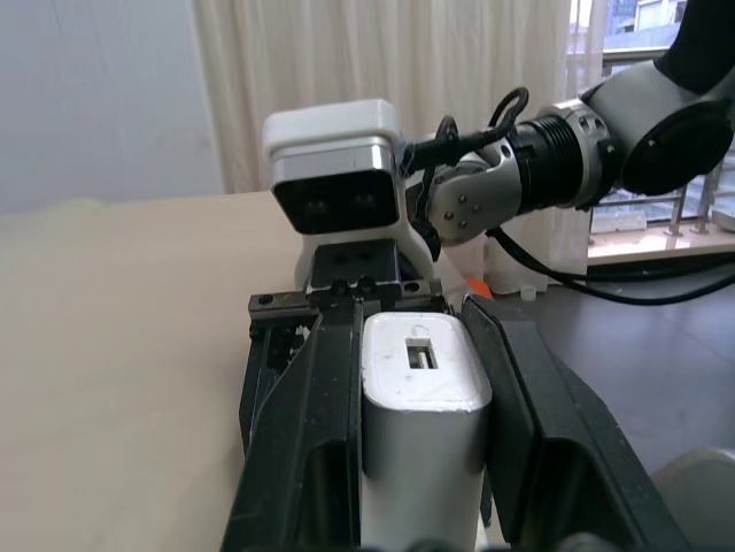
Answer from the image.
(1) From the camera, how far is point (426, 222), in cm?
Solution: 24.4 centimeters
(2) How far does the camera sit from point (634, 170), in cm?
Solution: 26.1 centimeters
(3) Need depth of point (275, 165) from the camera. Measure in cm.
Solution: 15.7 centimeters
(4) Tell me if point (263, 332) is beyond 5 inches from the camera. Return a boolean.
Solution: true
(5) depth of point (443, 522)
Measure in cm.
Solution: 8.2 centimeters
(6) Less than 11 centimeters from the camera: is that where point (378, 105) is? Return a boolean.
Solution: false
